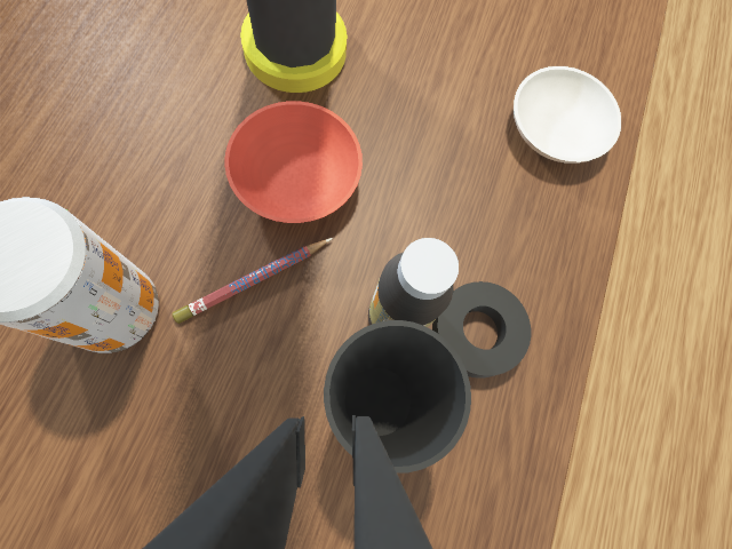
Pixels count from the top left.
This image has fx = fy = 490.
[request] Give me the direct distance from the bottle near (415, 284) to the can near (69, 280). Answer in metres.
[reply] 0.172 meters
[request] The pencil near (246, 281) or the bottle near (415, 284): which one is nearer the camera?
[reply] The bottle
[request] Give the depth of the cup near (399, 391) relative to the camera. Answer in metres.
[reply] 0.354 meters
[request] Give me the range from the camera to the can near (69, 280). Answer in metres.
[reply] 0.244 meters
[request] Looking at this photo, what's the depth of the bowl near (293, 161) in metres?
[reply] 0.400 meters
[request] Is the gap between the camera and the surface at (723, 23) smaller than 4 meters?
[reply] Yes
